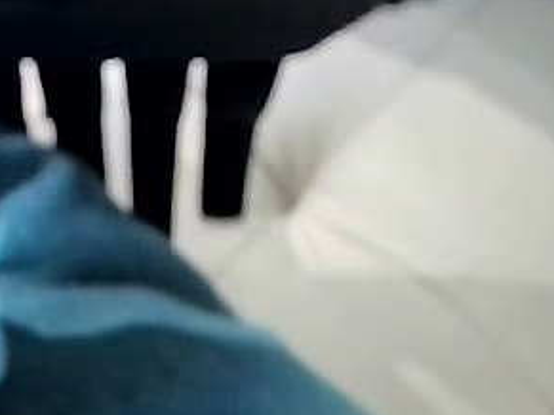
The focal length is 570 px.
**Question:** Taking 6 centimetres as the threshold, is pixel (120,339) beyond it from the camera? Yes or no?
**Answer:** Yes.

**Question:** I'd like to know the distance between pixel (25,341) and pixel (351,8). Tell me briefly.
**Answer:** Approximately 6.4 centimetres.

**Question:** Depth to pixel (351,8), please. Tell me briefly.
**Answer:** That's 7.8 centimetres.

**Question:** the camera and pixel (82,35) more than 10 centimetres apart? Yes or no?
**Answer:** No.

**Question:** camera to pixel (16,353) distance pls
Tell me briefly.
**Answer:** Close to 7.6 centimetres.

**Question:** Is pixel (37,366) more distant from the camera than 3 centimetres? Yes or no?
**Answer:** Yes.

